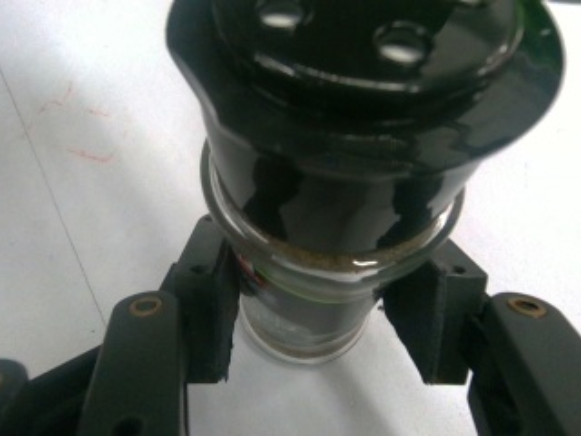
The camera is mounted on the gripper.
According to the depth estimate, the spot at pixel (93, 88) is 17.7 cm from the camera.
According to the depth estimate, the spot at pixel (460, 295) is 7.0 cm from the camera.
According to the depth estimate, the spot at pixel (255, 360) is 12.3 cm from the camera.
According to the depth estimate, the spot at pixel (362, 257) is 4.7 cm from the camera.
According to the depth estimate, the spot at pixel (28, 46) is 18.9 cm from the camera.
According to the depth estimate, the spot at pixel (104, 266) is 13.6 cm from the camera.
